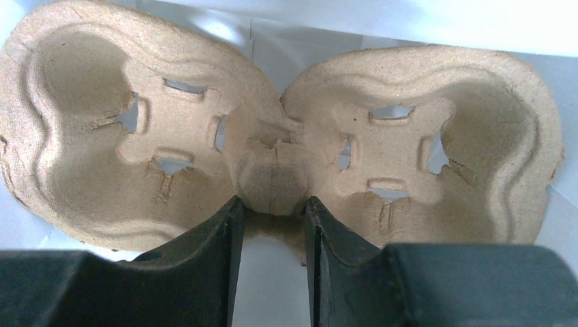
Camera distance of pixel x=91, y=77? Roughly is fine. Use a full sentence.
Looking through the camera, pixel x=91, y=77 is about 5 in away.

pixel x=54, y=171 vs pixel x=161, y=99, which is further away
Use a full sentence.
Seen from the camera, of pixel x=54, y=171 and pixel x=161, y=99 the further one is pixel x=161, y=99.

Distance from pixel x=91, y=77 to pixel x=165, y=221? Roughly is fine. Use a full sentence.
The direct distance between pixel x=165, y=221 and pixel x=91, y=77 works out to 3 in.

Judge whether pixel x=131, y=188 lies more than 10 in away from the camera. True or false?
False.

Need the closer of pixel x=24, y=105 and pixel x=165, y=221 to the camera. Use a full sentence.
In the depth comparison of pixel x=24, y=105 and pixel x=165, y=221, the closer one is pixel x=24, y=105.

Could you work out the distance between pixel x=54, y=171 and pixel x=278, y=237? Roughly is fine. Use a full sentence.
The distance separating pixel x=54, y=171 and pixel x=278, y=237 is roughly 4 in.

depth from camera for pixel x=278, y=237
Roughly is fine. Use a full sentence.
From the lens, pixel x=278, y=237 is about 6 in away.

